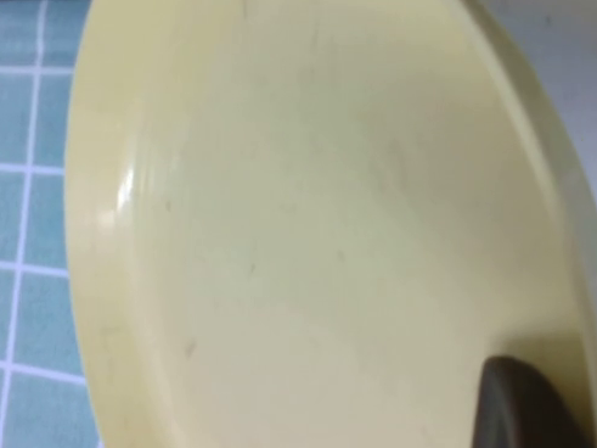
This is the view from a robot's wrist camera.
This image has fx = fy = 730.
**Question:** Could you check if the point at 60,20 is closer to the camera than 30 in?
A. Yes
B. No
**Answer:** A

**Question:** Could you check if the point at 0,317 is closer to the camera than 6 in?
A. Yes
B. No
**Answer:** B

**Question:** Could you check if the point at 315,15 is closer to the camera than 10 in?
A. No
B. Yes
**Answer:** B

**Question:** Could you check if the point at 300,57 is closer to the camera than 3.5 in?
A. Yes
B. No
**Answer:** B

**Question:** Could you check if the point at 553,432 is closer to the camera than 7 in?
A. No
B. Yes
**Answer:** B

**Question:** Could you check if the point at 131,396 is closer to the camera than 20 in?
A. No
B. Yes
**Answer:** B

